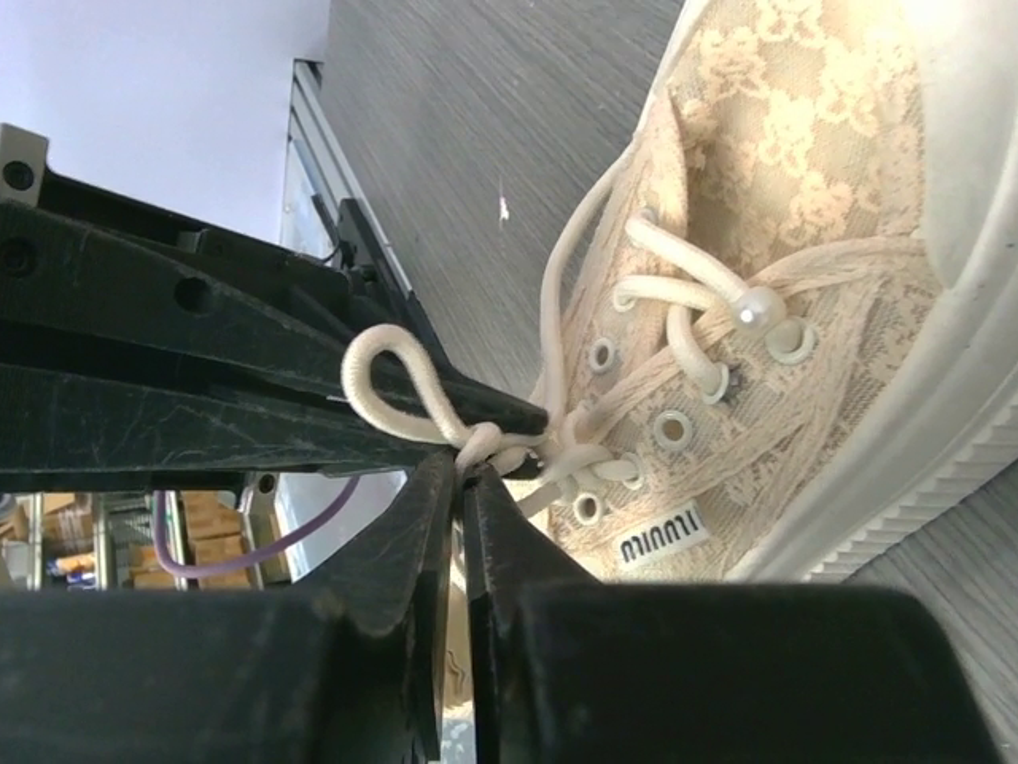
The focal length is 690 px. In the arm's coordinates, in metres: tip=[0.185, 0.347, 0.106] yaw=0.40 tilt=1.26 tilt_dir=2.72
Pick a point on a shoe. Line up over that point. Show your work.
Shoe: pixel (859, 301)
Where the gripper would land: (767, 441)
Gap right in the image ≈ 0.059 m
Gap up in the image ≈ 0.037 m
Image right, in the arm's axes = (cos(yaw), sin(yaw)) = (cos(0.40), sin(0.40)) = (0.921, 0.389)
Image up, in the arm's axes = (-sin(yaw), cos(yaw)) = (-0.389, 0.921)
Move = gap right × image right + gap up × image up = 0.059 × (0.921, 0.389) + 0.037 × (-0.389, 0.921) = (0.040, 0.057) m
Target = tip + move = (0.185, 0.347) + (0.040, 0.057) = (0.225, 0.404) m
Distance to move = √(0.040² + 0.057²) = 0.070 m
Already lined up (within 0.02 m)? 0.070 ≥ 0.02, so no
